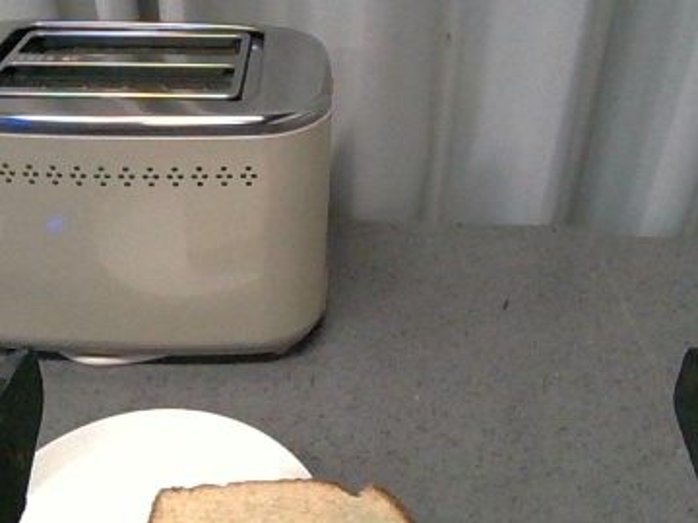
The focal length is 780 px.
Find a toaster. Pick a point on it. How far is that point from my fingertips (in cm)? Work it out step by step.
Where the fingertips would meet: pixel (340, 368), depth ~ 10.0 cm
Toaster: pixel (126, 177), depth ~ 42.7 cm
Forward = object depth - fingertip depth = 42.7 - 10.0 = 32.7 cm
Right of the fingertips ~ -9.2 cm
Down from the fingertips ~ -3.2 cm
Straight-line distance = sqrt(forward**2 + right**2 + down**2) = sqrt(32.7**2 + (-9.2)**2 + (-3.2)**2) = 34.1 cm
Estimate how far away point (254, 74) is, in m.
0.46
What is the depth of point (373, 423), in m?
0.47
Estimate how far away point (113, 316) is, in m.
0.48
